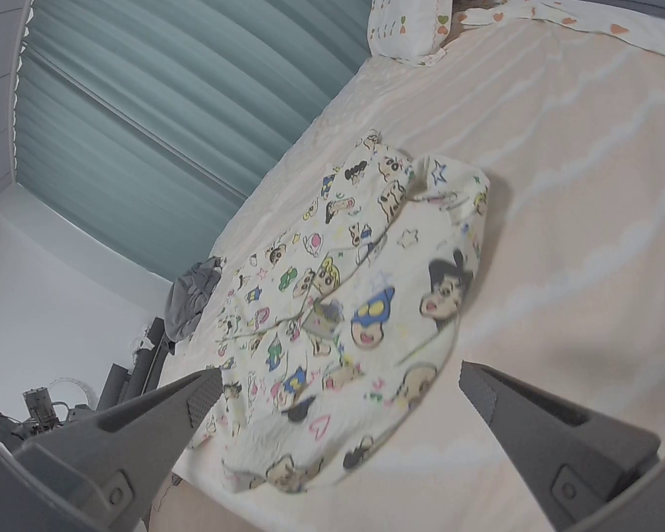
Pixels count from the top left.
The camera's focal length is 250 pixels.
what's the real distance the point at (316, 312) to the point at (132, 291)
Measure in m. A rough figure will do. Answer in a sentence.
distance from the point at (316, 312) to the point at (132, 291) is roughly 2.95 m
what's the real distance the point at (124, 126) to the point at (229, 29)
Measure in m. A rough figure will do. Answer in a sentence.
distance from the point at (124, 126) to the point at (229, 29) is roughly 1.07 m
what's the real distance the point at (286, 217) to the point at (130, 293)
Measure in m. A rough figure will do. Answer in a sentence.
distance from the point at (286, 217) to the point at (130, 293) is roughly 2.69 m
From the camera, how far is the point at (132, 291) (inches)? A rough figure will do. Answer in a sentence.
From the lens, the point at (132, 291) is about 91 in away.
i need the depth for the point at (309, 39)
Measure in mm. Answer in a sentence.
Seen from the camera, the point at (309, 39) lies at a depth of 1095 mm.
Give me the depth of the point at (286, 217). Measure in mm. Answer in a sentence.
Relative to the camera, the point at (286, 217) sits at a depth of 632 mm.
